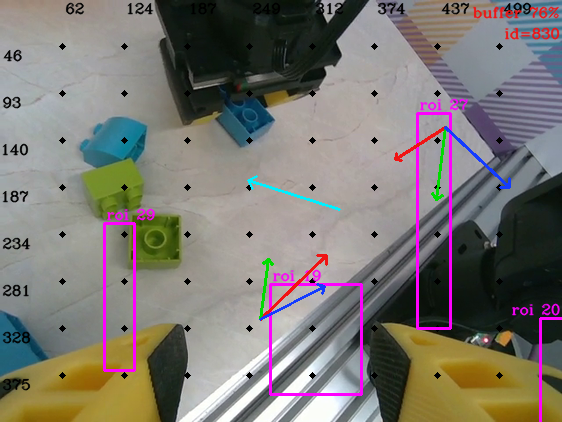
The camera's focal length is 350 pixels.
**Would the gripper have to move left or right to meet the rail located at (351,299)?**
Right

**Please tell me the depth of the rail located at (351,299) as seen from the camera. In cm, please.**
28 centimeters

